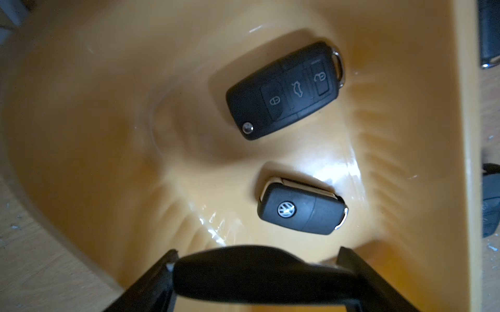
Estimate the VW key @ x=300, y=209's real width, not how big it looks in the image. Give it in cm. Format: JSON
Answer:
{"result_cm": 3.3}
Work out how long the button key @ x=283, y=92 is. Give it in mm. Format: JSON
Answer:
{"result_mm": 74}
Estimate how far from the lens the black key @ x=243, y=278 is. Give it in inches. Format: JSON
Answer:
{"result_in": 2.5}
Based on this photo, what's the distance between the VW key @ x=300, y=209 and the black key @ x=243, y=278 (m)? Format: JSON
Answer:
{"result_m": 0.074}
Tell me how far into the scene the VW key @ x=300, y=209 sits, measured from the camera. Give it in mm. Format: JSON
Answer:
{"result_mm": 127}
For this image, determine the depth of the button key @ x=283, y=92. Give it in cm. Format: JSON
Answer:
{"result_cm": 9.8}
